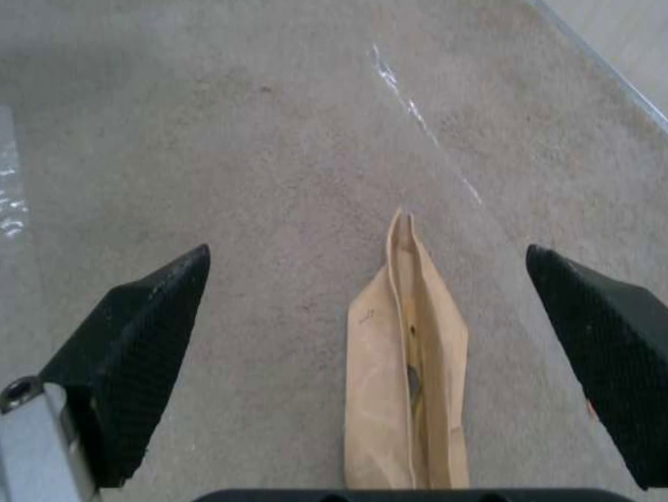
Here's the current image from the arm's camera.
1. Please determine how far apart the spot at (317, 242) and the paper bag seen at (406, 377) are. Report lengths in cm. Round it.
~12 cm
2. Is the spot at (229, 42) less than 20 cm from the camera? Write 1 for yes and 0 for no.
0
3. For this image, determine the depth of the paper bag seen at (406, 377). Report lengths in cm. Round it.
~25 cm
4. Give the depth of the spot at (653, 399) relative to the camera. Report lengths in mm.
~74 mm
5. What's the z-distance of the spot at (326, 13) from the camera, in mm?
~492 mm
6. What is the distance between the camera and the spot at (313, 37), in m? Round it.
~0.46 m
